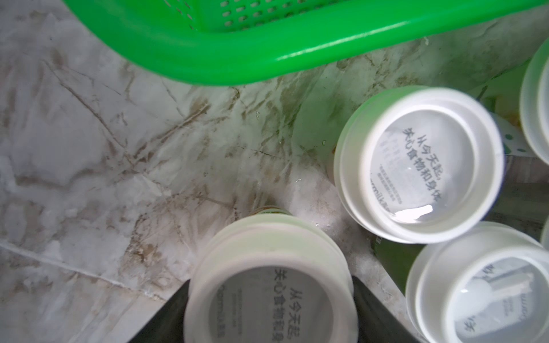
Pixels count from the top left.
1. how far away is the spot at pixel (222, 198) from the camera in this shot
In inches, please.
around 6.4 in
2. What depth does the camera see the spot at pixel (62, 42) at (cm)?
around 15.5 cm
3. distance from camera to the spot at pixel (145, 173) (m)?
around 0.163 m
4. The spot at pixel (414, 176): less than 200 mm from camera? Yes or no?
yes
